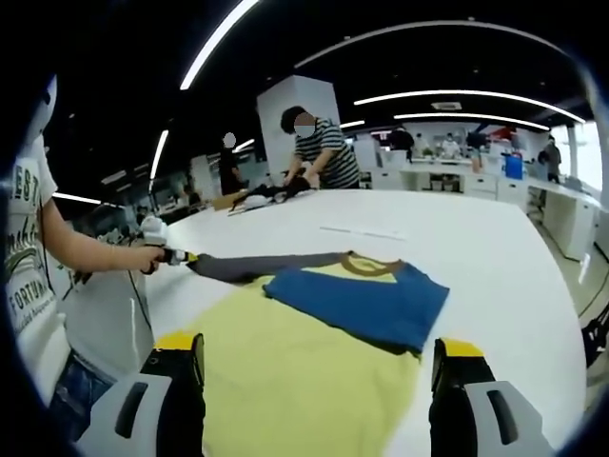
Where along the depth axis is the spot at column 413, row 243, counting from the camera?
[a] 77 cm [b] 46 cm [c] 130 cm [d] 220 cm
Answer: [b]
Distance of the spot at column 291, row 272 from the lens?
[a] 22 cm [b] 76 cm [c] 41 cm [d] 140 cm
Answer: [c]
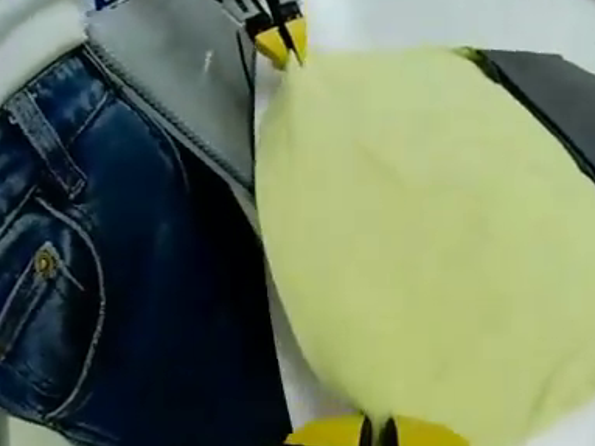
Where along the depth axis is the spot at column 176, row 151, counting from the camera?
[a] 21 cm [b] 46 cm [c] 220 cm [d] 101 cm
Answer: [a]
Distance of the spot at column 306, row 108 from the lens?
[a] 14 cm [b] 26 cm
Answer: [b]
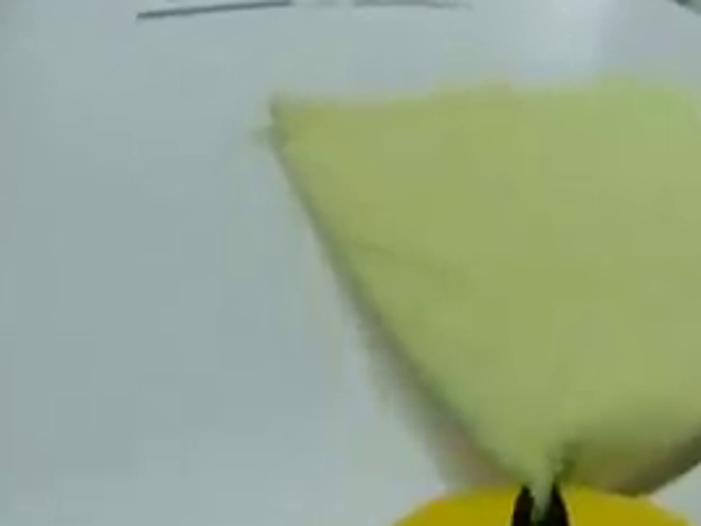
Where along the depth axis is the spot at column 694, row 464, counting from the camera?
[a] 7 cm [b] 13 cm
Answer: [b]
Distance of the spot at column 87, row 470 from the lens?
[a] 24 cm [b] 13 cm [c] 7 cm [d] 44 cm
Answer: [b]
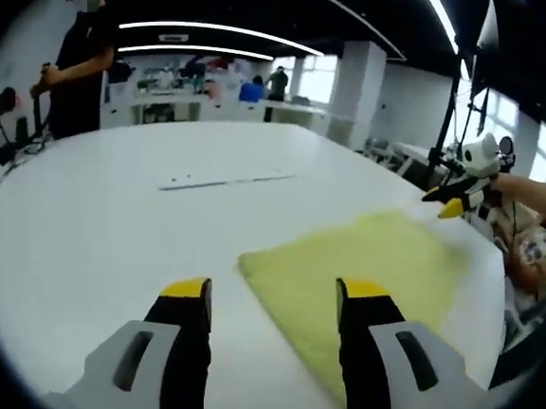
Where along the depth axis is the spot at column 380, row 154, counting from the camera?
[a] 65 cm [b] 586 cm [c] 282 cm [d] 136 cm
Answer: [c]
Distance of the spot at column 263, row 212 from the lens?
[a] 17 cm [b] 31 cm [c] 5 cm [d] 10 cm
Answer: [b]
